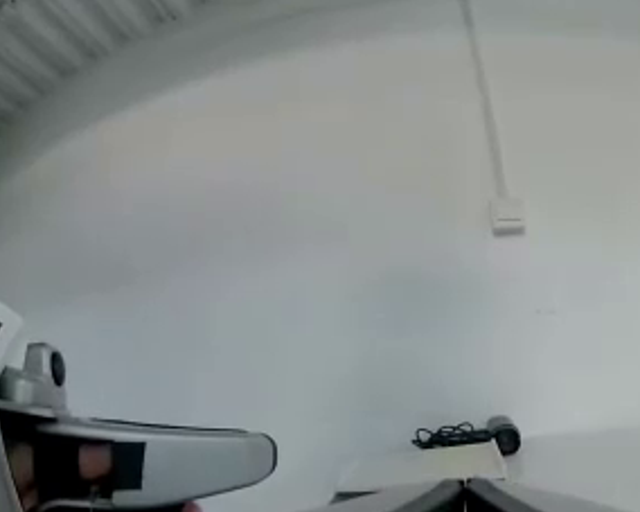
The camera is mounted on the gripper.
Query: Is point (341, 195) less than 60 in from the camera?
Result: yes
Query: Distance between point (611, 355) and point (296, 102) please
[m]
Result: 1.210 m
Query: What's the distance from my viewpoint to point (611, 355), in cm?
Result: 60.2 cm
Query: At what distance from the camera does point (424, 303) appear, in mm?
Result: 815 mm
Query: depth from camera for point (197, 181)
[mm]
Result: 1193 mm
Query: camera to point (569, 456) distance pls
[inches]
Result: 18.7 in
